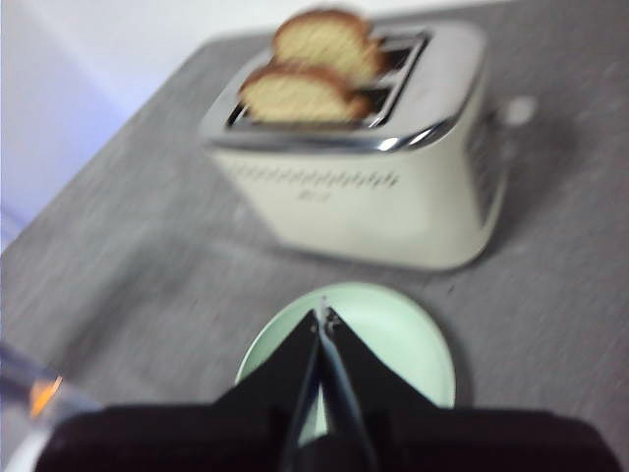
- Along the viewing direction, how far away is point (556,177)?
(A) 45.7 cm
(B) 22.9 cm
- (A)
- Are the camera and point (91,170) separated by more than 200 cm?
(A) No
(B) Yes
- (A)
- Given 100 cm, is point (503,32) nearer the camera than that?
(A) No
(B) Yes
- (B)
